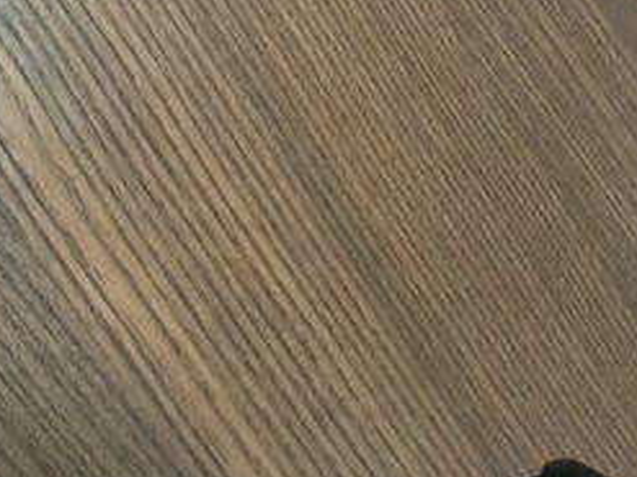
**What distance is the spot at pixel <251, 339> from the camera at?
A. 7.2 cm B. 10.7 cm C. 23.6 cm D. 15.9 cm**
D

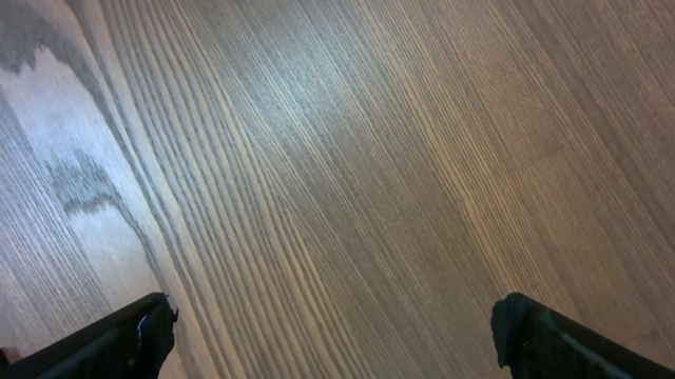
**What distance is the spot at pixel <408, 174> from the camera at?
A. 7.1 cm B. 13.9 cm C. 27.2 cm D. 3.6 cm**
C

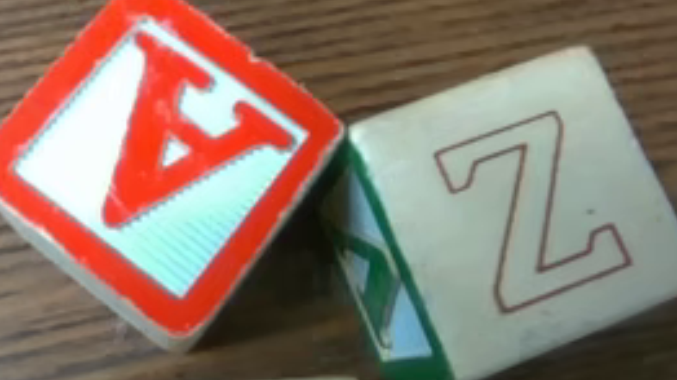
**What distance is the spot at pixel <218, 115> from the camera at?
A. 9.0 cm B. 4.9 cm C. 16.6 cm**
A

